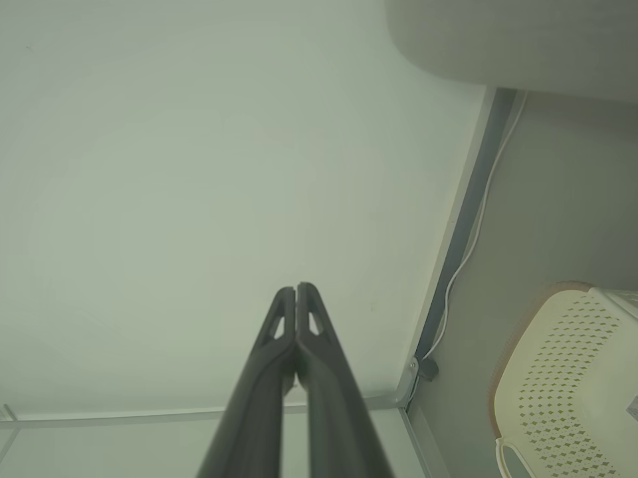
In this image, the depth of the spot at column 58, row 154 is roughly 60 centimeters.
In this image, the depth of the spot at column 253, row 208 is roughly 73 centimeters.
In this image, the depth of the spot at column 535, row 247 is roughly 66 centimeters.
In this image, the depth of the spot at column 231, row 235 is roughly 75 centimeters.
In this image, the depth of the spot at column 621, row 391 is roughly 47 centimeters.
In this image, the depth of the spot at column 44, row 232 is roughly 66 centimeters.
